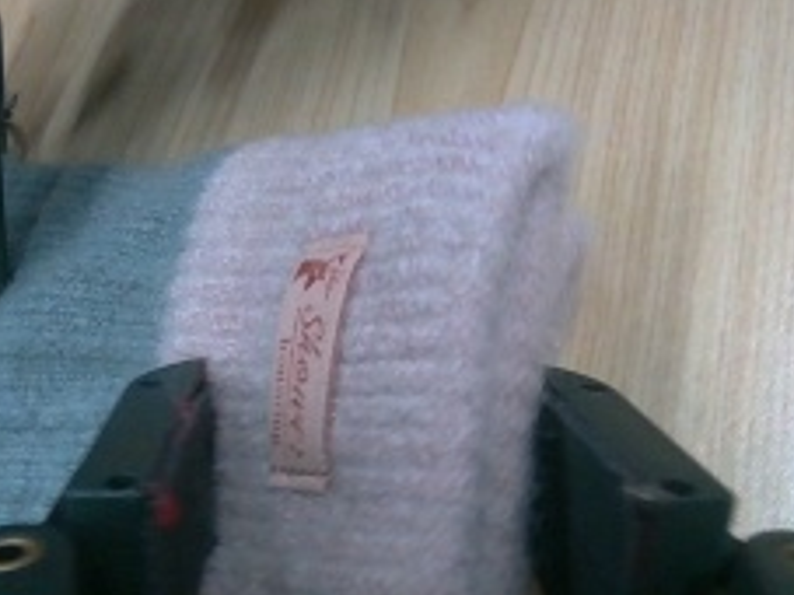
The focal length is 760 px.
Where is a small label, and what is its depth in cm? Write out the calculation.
Pixel: (316, 358)
Endpoints: (291, 489), (329, 240)
Size in the image = sqrt((329 - 291)**2 + (489 - 240)**2) = 252 px
Actual size ~ 3.4 cm
Depth = focal length * actual size / size in the image = 760 * 3.4 / 252 = 10.3 cm
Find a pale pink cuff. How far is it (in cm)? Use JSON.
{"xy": [393, 299], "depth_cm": 9.4}
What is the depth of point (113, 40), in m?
0.192
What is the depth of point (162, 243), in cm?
13.7
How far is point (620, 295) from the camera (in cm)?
11.2
